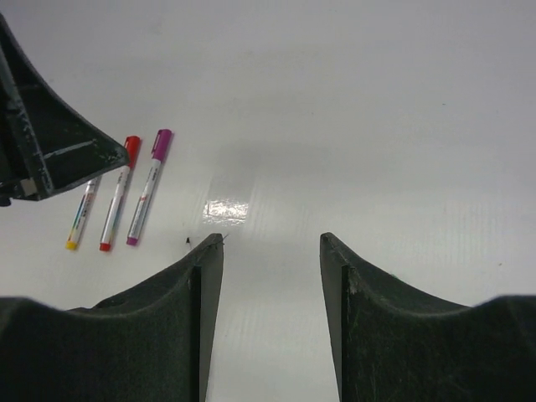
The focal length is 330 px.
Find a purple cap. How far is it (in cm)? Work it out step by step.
Position in the image: (164, 134)
Opposite edges: (157, 158), (166, 128)
Size in pixels = sqrt((166 - 157)**2 + (158 - 128)**2) = 31 px
Physical size ~ 3.8 cm
Depth = focal length * physical size / size in pixels = 330 * 3.8 / 31 = 40.5 cm
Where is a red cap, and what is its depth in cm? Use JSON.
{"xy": [132, 141], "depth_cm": 39.0}
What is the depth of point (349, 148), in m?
0.34
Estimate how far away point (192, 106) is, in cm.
40.2
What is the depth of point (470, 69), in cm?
33.8
